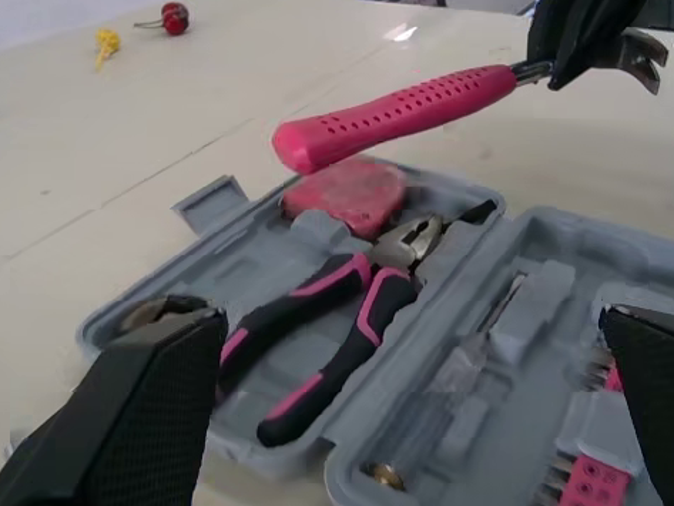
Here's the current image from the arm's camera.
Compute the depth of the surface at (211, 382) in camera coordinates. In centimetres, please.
It's roughly 9.6 cm from the lens.

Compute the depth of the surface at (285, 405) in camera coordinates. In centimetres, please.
It's roughly 20.5 cm from the lens.

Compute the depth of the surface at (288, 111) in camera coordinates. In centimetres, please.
It's roughly 47.6 cm from the lens.

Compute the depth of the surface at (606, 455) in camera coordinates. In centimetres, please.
It's roughly 17.6 cm from the lens.

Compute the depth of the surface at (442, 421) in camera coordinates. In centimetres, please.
It's roughly 20.0 cm from the lens.

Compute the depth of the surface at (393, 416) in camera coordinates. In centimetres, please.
It's roughly 19.8 cm from the lens.

